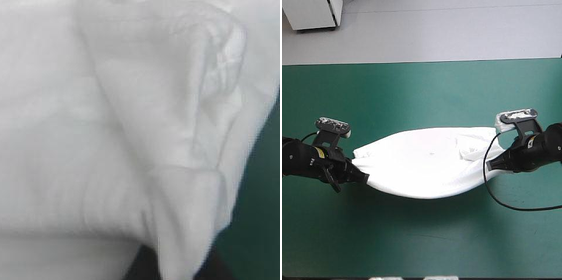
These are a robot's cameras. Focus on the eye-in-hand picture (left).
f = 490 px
What's the range from the camera to the spot at <259, 231>?
268 millimetres.
What's the range from the camera to the spot at <157, 269>?
100 millimetres.
What's the range from the camera to the spot at <258, 210>?
268 millimetres.
What's the range from the camera to the spot at <274, 239>?
267 millimetres.
